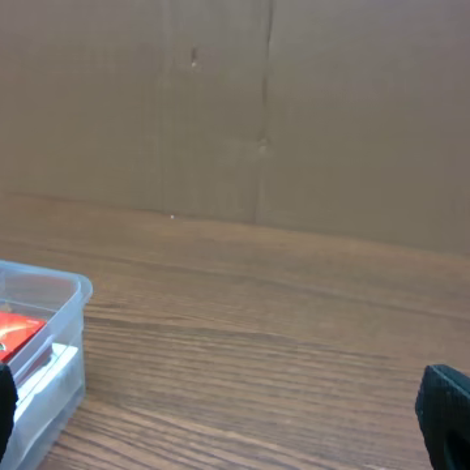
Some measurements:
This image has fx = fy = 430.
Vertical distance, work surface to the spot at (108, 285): 0.0 cm
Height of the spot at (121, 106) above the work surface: 16.1 cm
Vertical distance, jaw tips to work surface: 18.8 cm
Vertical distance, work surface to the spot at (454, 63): 23.9 cm
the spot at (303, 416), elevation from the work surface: 0.0 cm
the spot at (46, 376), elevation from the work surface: 6.3 cm
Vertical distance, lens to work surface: 26.0 cm
